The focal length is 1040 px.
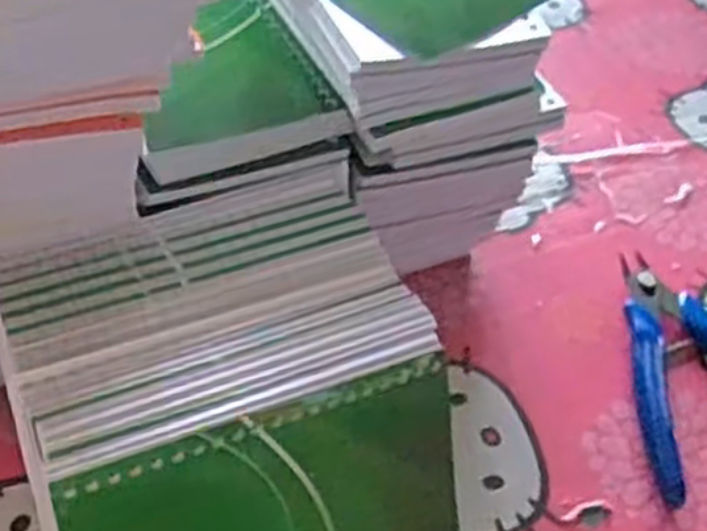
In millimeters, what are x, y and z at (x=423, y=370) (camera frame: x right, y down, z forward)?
(22, 34, 337)

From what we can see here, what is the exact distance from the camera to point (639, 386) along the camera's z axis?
0.42 meters

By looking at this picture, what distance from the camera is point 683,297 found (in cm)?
45.8

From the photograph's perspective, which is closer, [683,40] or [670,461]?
[670,461]

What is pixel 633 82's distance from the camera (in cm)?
58.2

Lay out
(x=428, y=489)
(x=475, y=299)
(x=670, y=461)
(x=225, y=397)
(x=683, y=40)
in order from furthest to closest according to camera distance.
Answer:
1. (x=683, y=40)
2. (x=475, y=299)
3. (x=670, y=461)
4. (x=428, y=489)
5. (x=225, y=397)

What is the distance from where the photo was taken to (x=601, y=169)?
523 mm

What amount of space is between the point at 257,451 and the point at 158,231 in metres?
0.09

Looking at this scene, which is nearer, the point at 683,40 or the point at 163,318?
the point at 163,318

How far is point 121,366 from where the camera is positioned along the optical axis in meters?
0.32

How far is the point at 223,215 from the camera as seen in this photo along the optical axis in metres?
0.37

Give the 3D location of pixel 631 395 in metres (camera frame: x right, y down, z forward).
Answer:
(0.111, 0.052, 0.423)

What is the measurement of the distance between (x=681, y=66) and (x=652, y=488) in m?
0.29

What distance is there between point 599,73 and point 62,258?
1.147 ft

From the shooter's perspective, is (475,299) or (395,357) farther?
(475,299)

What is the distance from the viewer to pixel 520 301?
0.46 metres

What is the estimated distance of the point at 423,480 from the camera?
35.4 centimetres

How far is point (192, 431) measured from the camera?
30.9cm

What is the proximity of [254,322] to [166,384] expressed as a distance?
3.8cm

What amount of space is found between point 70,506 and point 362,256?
0.13 meters

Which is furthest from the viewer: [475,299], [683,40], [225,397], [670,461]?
[683,40]

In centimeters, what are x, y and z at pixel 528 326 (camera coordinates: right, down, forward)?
(7.5, 2.6, 44.8)
